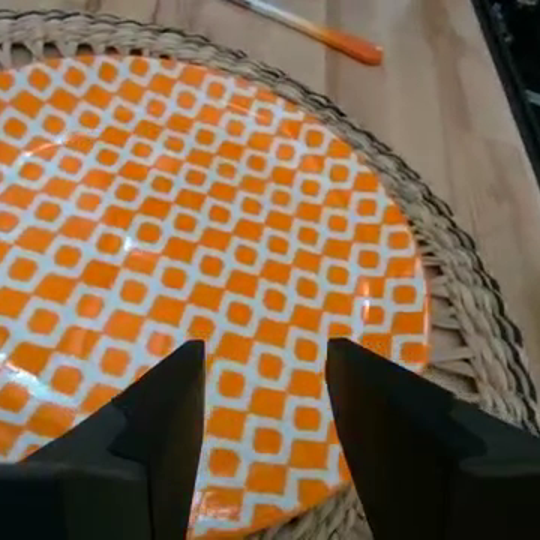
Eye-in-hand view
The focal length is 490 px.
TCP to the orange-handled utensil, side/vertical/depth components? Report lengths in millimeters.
right 76, then up 94, then forward 286
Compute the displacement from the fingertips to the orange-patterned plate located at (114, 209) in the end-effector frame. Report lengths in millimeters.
left 56, then up 12, then forward 104
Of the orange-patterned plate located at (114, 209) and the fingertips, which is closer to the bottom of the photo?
the fingertips
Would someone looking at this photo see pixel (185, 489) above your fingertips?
no
